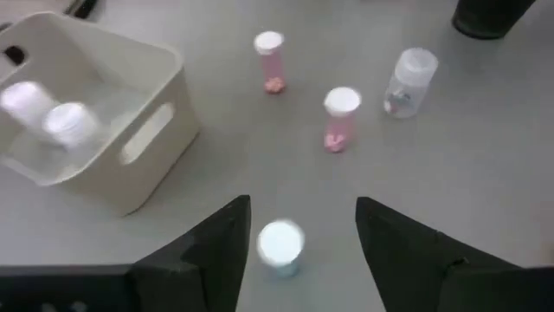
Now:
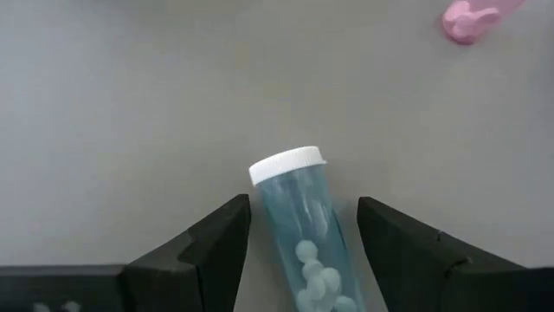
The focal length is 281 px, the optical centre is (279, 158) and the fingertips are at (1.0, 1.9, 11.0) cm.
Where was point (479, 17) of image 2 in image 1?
[337, 143]
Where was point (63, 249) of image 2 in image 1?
out of view
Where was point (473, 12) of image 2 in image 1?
[335, 141]
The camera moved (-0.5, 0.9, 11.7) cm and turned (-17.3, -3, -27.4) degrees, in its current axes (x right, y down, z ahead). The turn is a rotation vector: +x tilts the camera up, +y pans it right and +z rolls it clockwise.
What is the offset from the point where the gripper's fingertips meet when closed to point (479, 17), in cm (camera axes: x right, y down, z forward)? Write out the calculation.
Match in image 1: (337, 143)
Lens distortion: small
Corrected for the turn = (337, 143) rotated by (17.3, 3, 27.4) degrees = (376, 91)
Shift in x = 376 − 479 = -103 px
Pixels from centre = 376 − 279 = 97 px
Depth = (focal length × move right − pixels from centre × move ahead) ÷ shift = (281 × (-0.5) − 97 × 11.7) ÷ (-103) = (-140.5 − 1134.9) ÷ (-103) = -1275.4 ÷ (-103) = 12.4 cm
Right of the camera = (x − centre x) × depth ÷ focal length = (479 − 279) × 12.4 ÷ 281 = 8.8 cm
Down from the camera = (y − centre y) × depth ÷ focal length = (17 − 158) × 12.4 ÷ 281 = -6.2 cm
Offset = (right, down, depth) − fingertips = (8.8, -6.2, 12.4) − (1.0, 1.9, 11.0) = (7.8, -8.1, 1.4) cm
Is that point where the fingertips would close? no
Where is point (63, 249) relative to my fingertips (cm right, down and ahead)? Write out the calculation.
Match in image 1: out of view, so can't triangulate
Estimated depth ≈ 10.3 cm
Right of the camera = (x − centre x) × depth ÷ focal length = (63 − 279) × 10.3 ÷ 281 = -7.9 cm
Down from the camera = (y − centre y) × depth ÷ focal length = (249 − 158) × 10.3 ÷ 281 = 3.3 cm
Offset = (right, down, depth) − fingertips = (-7.9, 3.3, 10.3) − (1.0, 1.9, 11.0) = (-8.9, 1.4, -0.7) cm
Is that point where the fingertips would close? no
